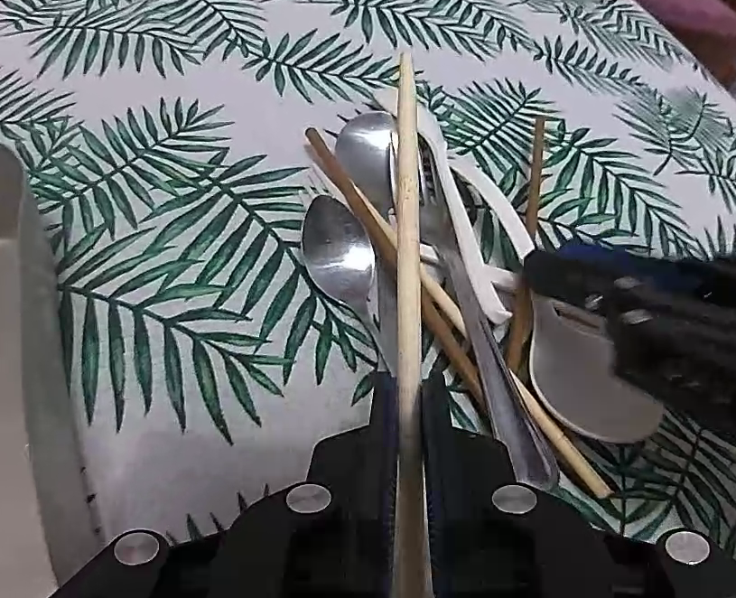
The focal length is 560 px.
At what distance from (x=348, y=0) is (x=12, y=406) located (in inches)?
13.55

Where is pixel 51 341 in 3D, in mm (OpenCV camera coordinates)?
(-109, 16, 169)

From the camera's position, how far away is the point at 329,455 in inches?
3.83

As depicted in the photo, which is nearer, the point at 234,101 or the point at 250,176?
the point at 250,176

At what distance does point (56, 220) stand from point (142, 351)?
7.9 cm

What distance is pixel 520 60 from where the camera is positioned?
36.2cm

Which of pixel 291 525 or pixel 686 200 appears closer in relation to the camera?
pixel 291 525

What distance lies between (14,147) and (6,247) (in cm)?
6.9

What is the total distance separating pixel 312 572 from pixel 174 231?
7.12 inches

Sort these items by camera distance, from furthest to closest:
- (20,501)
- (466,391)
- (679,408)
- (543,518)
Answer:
(466,391), (20,501), (679,408), (543,518)

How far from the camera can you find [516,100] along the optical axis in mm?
329

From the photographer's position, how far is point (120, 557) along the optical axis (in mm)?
70

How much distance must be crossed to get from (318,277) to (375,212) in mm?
42

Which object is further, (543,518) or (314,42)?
(314,42)

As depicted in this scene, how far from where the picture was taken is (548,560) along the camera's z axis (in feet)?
0.221

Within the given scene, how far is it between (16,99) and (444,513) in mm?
304

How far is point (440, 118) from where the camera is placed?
303 mm

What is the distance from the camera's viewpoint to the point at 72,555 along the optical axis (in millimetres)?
122

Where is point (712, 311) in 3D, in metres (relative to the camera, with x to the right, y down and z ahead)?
(0.099, 0.005, 0.139)

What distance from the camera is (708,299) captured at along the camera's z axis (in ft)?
0.591

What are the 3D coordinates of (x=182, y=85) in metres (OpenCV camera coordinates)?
(-0.104, -0.115, 0.278)

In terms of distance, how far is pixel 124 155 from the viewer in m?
0.244

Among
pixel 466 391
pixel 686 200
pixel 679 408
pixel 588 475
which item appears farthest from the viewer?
pixel 686 200
